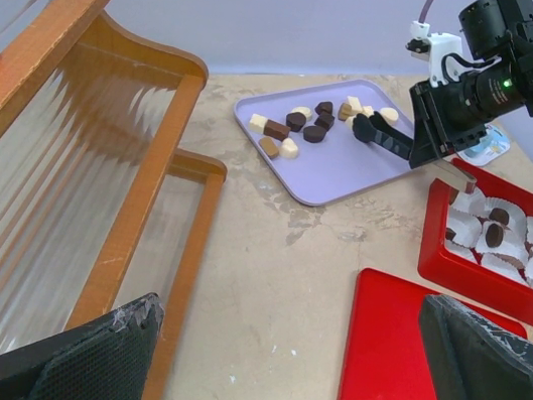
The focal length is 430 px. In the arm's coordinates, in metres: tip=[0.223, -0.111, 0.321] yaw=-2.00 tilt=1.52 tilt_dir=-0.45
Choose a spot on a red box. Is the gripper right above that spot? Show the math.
Red box: pixel (453, 272)
Going straight down, the gripper lands: below the picture
Gap right in the picture ≈ 0.269 m
Gap up in the picture ≈ 0.236 m
Picture right, in the arm's axes = (cos(yaw), sin(yaw)) = (cos(-2.00), sin(-2.00)) = (-0.416, -0.909)
Picture up, in the arm's axes = (-sin(yaw), cos(yaw)) = (0.909, -0.416)
Move = gap right × picture right + gap up × picture up = 0.269 × (-0.416, -0.909) + 0.236 × (0.909, -0.416) = (0.103, -0.343) m
Target = tip + move = (0.223, -0.111) + (0.103, -0.343) = (0.326, -0.454) m
Length of the move = √(0.103² + (-0.343)²) = 0.358 m
Lined up (within 0.02 m)? 0.358 ≥ 0.02, so no
